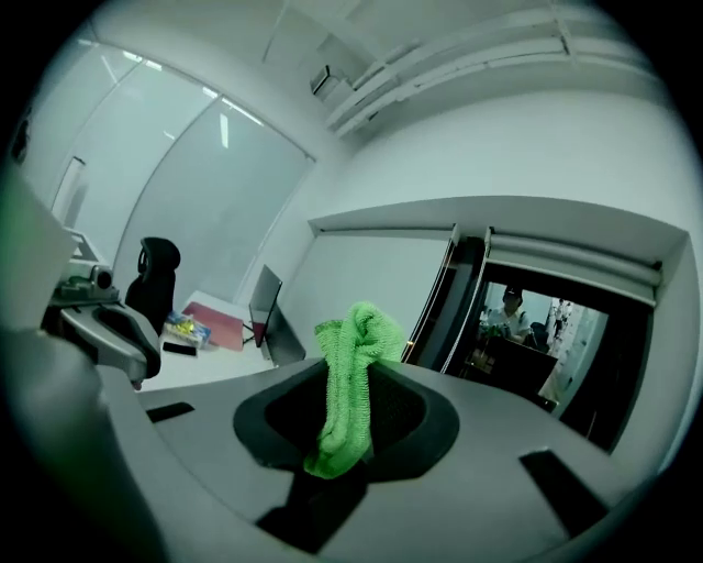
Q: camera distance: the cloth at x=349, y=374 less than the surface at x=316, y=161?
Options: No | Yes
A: Yes
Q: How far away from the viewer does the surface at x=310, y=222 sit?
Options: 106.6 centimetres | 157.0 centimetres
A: 157.0 centimetres
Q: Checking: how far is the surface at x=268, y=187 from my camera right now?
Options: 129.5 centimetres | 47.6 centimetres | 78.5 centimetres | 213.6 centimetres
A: 129.5 centimetres
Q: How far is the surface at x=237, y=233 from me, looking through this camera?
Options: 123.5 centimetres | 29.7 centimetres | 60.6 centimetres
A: 123.5 centimetres
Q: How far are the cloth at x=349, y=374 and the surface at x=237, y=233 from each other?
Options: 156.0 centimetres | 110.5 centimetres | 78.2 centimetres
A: 156.0 centimetres
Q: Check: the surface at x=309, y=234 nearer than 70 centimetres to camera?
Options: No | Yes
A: No
